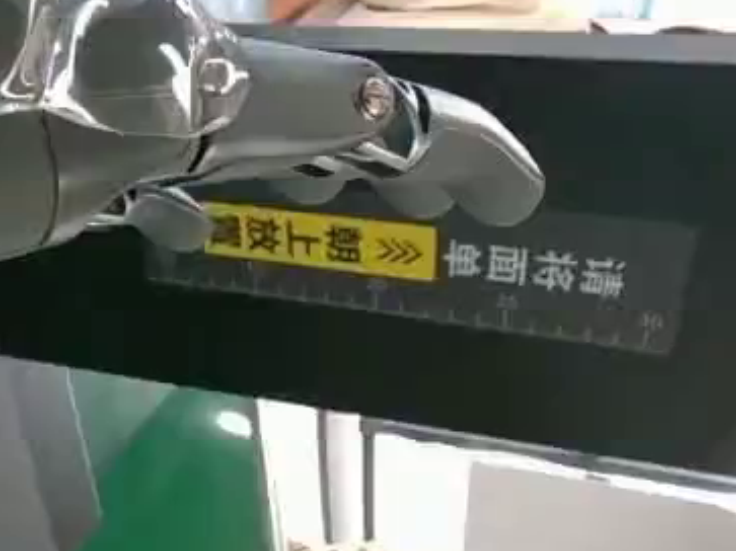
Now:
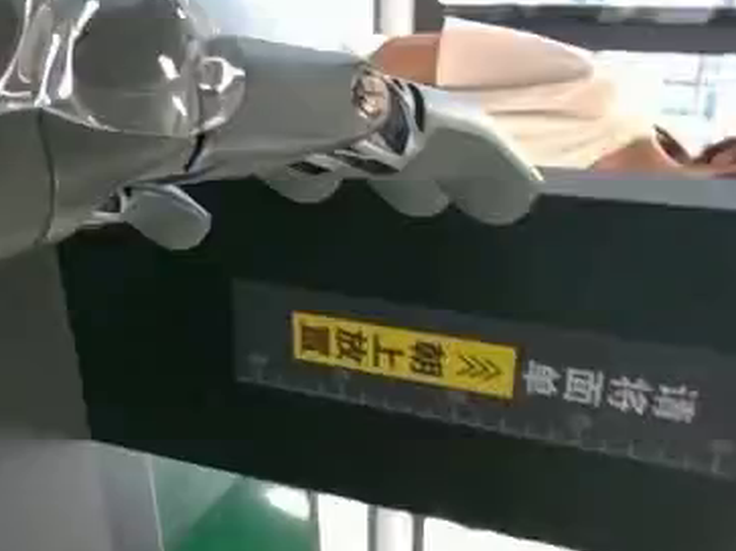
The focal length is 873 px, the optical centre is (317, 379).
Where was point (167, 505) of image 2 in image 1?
[92, 424]
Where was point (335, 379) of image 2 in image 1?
[249, 273]
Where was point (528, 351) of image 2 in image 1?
[448, 230]
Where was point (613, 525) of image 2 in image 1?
[543, 411]
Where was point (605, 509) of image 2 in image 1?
[534, 394]
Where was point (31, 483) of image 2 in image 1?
out of view
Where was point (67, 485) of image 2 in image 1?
out of view
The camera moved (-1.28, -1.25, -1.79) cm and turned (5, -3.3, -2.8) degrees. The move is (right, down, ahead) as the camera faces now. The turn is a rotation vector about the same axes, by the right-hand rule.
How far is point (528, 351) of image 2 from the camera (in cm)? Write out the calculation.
In image 1: (448, 230)
Lens distortion: small
Without the rotation = (448, 230) rotated by (-5, 3.3, 2.8) degrees = (504, 314)
Parallax in y = 314 - 351 = -37 px
Pixels from centre = 314 - 379 = -65 px
Depth = (focal length * move down - pixels from centre * move ahead) / parallax = (873 * (-1.25) - (-65) * (-1.79)) / (-37) = (-1091.25 - 116.35) / (-37) = -1207.6 / (-37) = 32.6 cm
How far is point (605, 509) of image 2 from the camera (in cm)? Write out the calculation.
In image 1: (534, 394)
Lens distortion: small
Without the rotation = (534, 394) rotated by (-5, 3.3, 2.8) degrees = (587, 483)
Parallax in y = 483 - 509 = -26 px
Pixels from centre = 483 - 379 = 104 px
Depth = (focal length * move down - pixels from centre * move ahead) / parallax = (873 * (-1.25) - 104 * (-1.79)) / (-26) = (-1091.25 - (-186.16)) / (-26) = -905.09 / (-26) = 34.8 cm
